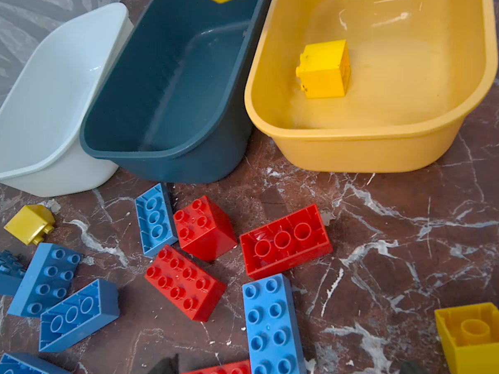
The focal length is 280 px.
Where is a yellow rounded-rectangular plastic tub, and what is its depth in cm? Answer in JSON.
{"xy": [411, 13], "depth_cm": 27.9}
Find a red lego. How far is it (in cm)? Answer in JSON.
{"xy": [287, 242], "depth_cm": 21.5}
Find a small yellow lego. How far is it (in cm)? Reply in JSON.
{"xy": [323, 70], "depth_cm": 24.4}
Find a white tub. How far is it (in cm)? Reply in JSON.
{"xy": [22, 132], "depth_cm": 36.1}
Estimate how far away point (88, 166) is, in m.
0.30
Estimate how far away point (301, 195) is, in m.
0.24
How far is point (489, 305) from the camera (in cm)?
16.3
